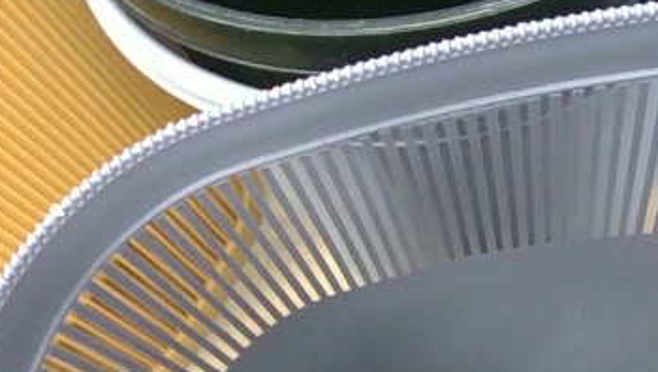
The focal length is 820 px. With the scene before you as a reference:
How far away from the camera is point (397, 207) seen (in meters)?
0.240

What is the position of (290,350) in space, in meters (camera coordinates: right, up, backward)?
(-0.013, -0.058, -0.285)

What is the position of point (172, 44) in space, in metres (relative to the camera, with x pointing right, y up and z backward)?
(-0.045, 0.041, -0.252)

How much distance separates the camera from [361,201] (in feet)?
0.765

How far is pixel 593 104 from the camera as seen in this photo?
204mm

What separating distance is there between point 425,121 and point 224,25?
59mm

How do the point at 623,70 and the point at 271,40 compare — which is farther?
the point at 271,40

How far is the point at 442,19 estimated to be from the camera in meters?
0.206

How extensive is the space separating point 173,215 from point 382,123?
0.189ft

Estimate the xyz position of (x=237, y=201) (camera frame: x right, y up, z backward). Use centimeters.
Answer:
(-2.4, -0.5, -22.3)

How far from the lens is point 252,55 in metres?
0.228

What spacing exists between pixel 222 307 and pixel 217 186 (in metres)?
0.047

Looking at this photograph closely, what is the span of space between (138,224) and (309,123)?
0.050m

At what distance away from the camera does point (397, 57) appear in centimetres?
19.5

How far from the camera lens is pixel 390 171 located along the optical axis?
0.735 feet

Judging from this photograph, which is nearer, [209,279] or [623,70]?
[623,70]

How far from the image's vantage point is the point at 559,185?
0.235m

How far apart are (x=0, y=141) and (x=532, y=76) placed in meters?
0.235

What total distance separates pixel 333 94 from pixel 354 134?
0.013 meters

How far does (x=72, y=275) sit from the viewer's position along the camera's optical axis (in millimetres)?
202
